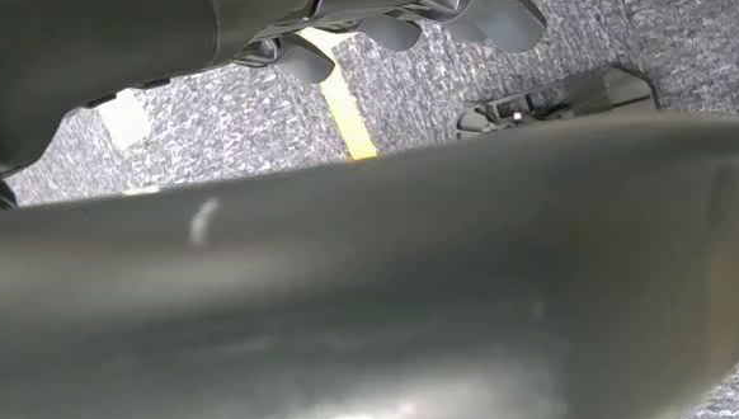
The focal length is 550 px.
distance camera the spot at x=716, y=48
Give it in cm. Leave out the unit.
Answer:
89.7
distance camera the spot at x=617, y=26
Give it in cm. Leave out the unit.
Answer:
96.9
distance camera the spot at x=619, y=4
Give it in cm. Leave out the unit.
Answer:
95.8
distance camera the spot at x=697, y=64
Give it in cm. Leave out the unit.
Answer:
91.9
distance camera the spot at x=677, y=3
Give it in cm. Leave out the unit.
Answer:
90.5
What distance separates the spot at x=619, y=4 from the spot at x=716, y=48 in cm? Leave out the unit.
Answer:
18.4
